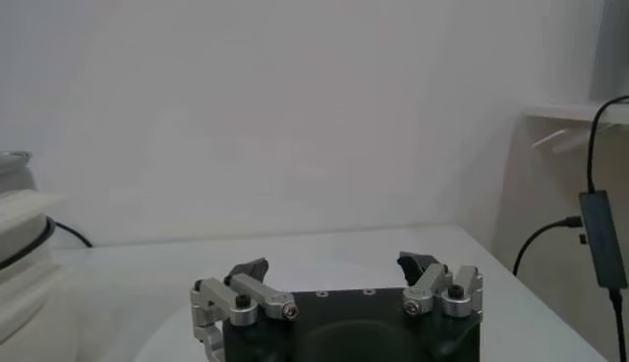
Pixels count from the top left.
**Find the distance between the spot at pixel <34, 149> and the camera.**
56.9 centimetres

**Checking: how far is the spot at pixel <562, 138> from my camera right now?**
55.6 centimetres

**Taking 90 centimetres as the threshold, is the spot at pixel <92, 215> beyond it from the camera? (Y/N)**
N

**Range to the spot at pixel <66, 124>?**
55.9 centimetres

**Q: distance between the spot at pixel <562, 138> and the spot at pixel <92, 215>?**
85.9 centimetres

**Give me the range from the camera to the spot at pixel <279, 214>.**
62.8 centimetres

